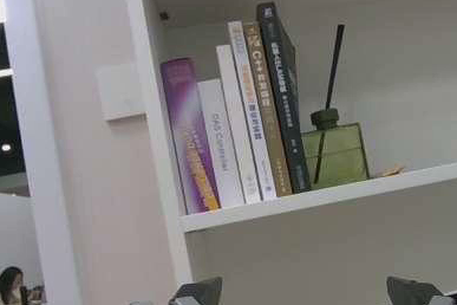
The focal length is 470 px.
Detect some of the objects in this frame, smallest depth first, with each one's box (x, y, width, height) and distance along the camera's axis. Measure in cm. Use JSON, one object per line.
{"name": "white book", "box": [228, 21, 48, 179], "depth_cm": 59.2}
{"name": "white book", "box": [197, 79, 47, 129], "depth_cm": 59.5}
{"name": "white book", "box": [216, 45, 45, 158], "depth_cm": 59.6}
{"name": "purple book", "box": [161, 58, 59, 156], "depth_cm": 59.8}
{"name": "brown book", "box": [244, 22, 49, 174], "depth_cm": 60.0}
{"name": "black book", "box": [256, 2, 55, 191], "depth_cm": 60.8}
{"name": "green glass bottle", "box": [302, 109, 68, 80], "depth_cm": 66.7}

